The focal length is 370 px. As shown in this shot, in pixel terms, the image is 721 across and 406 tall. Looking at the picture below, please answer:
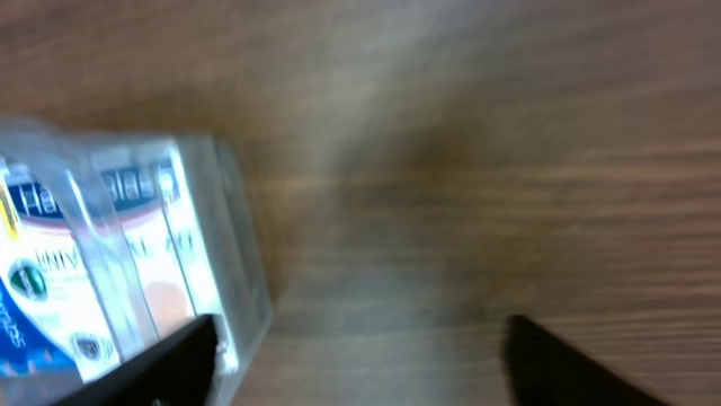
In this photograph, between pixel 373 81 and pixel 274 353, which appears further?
pixel 274 353

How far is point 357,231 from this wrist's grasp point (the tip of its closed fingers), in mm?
93

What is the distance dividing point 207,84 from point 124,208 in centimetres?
6.9

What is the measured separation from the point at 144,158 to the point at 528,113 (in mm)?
162

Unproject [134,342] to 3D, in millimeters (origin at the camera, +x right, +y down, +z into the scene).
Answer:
(-104, 66, 170)

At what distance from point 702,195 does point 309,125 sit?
0.178 metres

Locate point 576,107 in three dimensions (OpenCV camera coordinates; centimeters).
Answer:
(9.4, -4.0, 15.6)

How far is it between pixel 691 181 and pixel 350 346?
18.1 centimetres

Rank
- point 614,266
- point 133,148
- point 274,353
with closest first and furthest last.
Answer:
point 133,148 → point 614,266 → point 274,353

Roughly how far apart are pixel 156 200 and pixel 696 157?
22.8 cm

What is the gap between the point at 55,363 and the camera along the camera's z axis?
0.179 meters

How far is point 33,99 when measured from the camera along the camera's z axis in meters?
0.191

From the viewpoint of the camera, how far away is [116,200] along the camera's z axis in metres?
0.149

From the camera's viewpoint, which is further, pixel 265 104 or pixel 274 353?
pixel 274 353

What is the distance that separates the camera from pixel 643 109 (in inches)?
6.03

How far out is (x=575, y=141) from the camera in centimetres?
16.0

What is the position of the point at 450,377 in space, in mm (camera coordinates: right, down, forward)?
(51, 97, 202)

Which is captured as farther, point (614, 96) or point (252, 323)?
point (252, 323)

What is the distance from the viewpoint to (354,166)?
0.177 metres

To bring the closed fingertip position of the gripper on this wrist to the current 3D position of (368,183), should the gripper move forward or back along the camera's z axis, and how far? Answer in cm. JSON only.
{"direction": "forward", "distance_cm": 8.4}

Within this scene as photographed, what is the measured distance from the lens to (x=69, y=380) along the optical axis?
18.1 centimetres

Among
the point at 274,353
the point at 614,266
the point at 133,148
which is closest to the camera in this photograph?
the point at 133,148

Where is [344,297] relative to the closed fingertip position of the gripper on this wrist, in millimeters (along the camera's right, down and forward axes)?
(-7, 17, 102)

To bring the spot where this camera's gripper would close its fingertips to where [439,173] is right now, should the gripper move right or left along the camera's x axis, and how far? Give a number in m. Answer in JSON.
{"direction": "right", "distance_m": 0.039}

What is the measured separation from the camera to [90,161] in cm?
14.8

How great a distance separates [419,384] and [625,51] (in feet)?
0.623

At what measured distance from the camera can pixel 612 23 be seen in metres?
0.146
